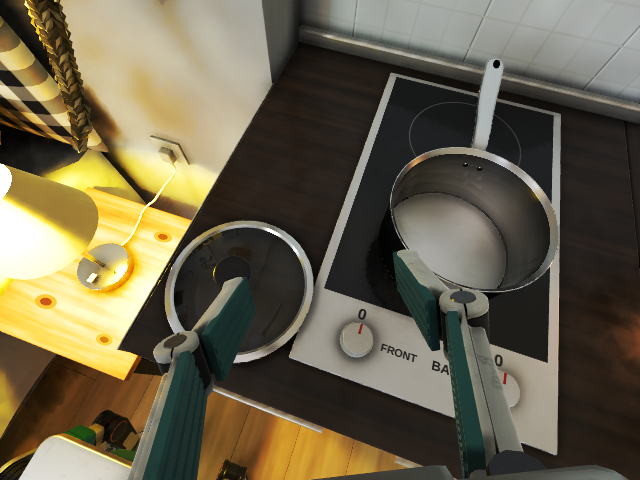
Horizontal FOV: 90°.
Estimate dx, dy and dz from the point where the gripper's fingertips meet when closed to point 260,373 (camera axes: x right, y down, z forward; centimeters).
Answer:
(-6.8, 12.0, 18.7)

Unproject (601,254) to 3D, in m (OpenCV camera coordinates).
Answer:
(0.381, 0.020, 0.430)

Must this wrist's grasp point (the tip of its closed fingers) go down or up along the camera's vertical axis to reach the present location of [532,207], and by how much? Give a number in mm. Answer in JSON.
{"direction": "up", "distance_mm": 67}

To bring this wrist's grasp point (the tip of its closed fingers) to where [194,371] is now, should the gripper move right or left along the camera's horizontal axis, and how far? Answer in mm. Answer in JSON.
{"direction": "left", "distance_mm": 48}

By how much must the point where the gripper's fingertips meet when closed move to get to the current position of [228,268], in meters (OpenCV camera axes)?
(-0.101, 0.001, 0.177)

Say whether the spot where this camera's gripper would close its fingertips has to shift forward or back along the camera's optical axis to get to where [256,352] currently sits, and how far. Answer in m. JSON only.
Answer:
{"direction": "forward", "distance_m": 0.184}

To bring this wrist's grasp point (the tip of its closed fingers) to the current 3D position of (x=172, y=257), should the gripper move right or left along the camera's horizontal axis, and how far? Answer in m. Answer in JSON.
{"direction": "left", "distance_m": 0.193}

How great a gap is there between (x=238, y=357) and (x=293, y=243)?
5.91 inches

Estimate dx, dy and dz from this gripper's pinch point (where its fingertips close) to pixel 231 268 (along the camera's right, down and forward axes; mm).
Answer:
(-98, 1, 177)

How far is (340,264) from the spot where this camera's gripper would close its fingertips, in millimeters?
241

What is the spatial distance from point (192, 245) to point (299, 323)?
170 millimetres

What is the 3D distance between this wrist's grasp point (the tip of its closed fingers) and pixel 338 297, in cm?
22.6

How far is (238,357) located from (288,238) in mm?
154

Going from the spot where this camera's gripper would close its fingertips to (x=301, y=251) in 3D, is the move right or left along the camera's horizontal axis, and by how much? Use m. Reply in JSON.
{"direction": "left", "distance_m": 0.025}

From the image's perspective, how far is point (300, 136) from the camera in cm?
50.7

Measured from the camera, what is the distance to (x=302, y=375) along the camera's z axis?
1.170 ft

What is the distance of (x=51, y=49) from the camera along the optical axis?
40.1cm

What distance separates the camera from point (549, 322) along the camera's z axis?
38.4 cm

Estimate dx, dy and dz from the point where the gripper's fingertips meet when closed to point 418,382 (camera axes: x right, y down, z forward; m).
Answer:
(0.108, 0.128, 0.182)

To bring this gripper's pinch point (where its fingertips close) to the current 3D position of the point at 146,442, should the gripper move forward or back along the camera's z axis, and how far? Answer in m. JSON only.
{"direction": "back", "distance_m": 0.087}
